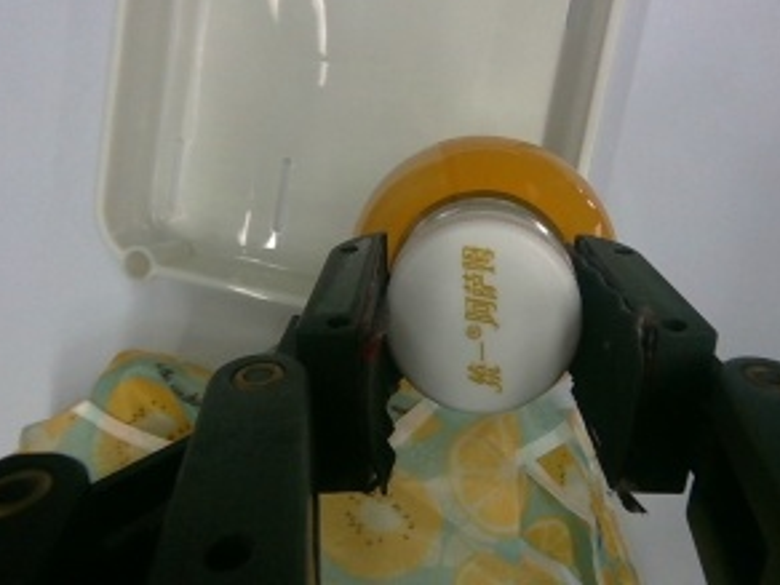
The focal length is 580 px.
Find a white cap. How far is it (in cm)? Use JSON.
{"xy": [484, 297], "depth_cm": 9.2}
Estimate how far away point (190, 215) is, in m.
0.288
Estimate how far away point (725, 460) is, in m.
0.068
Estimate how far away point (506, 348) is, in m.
0.093
